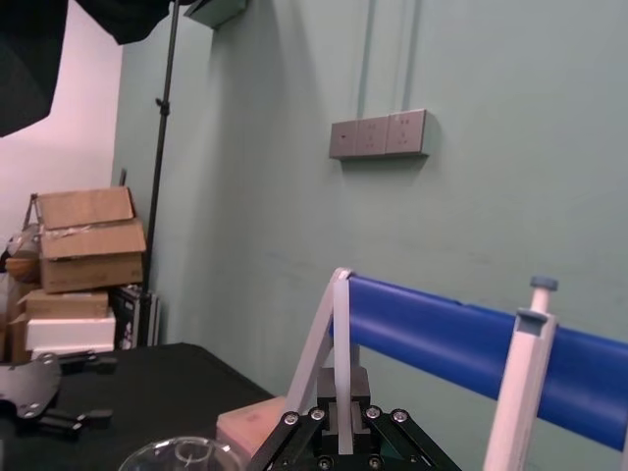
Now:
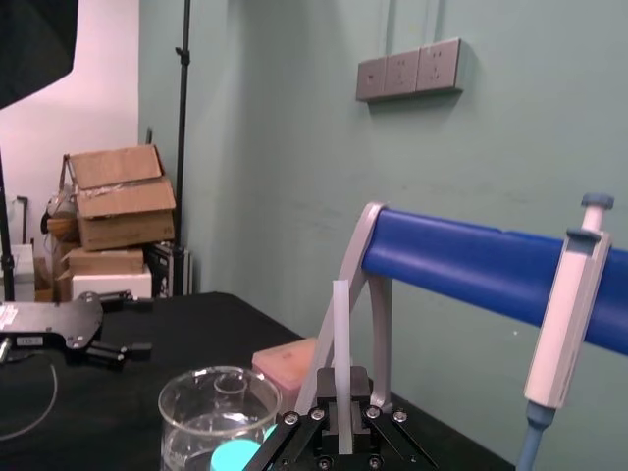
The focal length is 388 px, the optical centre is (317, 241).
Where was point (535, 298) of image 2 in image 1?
[491, 372]
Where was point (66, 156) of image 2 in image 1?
[34, 195]
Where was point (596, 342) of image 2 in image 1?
[548, 419]
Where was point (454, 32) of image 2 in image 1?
[421, 103]
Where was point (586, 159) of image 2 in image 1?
[540, 226]
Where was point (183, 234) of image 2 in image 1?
[152, 278]
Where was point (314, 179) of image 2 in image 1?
[287, 230]
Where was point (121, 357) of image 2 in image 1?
[77, 426]
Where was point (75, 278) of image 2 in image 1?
[31, 322]
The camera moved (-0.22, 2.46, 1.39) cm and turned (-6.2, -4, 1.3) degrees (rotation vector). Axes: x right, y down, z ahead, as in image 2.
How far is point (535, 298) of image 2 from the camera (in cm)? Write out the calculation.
In image 1: (491, 372)
Lens distortion: small
Corrected for the turn = (491, 372) rotated by (6.2, 4, -1.3) degrees = (521, 326)
Disparity in y = 326 - 298 = 28 px
Pixels from centre = 326 - 241 = 85 px
Depth = (focal length * move down - pixels from centre * move ahead) / disparity = (388 * 2.46 - 85 * 1.39) / 28 = (954.48 - 118.15) / 28 = 836.33 / 28 = 29.9 cm
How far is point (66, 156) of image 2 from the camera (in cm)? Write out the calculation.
In image 1: (34, 195)
Lens distortion: small
Corrected for the turn = (34, 195) rotated by (6.2, 4, -1.3) degrees = (68, 161)
Disparity in y = 161 - 156 = 5 px, too small to triangulate
Depth by eye ≈ 173.4 cm
